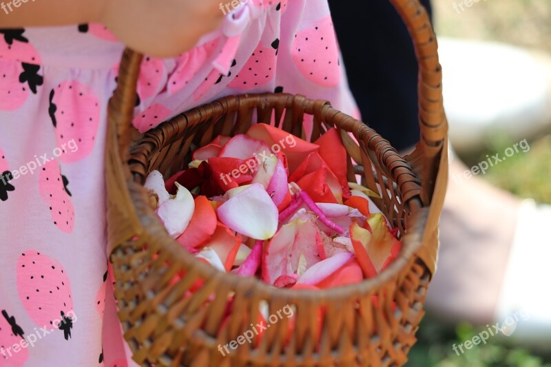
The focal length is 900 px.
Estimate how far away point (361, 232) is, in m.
0.560
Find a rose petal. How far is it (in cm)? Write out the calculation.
Location: (283, 143)
Opposite edges: (251, 127), (307, 155)
Apparent size = √((307 − 251)² + (155 − 127)²) = 63 px
Actual size ≈ 4.4 cm
Distance = focal length × actual size / apparent size = 900 × 4.4 / 63 = 62.9 cm
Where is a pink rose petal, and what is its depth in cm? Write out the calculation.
Location: (251, 213)
Opposite edges: (222, 204), (277, 222)
Apparent size = √((277 − 222)² + (222 − 204)²) = 58 px
Actual size ≈ 3.6 cm
Distance = focal length × actual size / apparent size = 900 × 3.6 / 58 = 55.9 cm
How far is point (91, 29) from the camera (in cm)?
52.6
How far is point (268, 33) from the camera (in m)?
0.600
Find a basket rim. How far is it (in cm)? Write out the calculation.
Location: (254, 283)
Opposite edges: (130, 164), (425, 266)
Apparent size = √((425 − 130)² + (266 − 164)²) = 312 px
Actual size ≈ 16.8 cm
Distance = focal length × actual size / apparent size = 900 × 16.8 / 312 = 48.5 cm
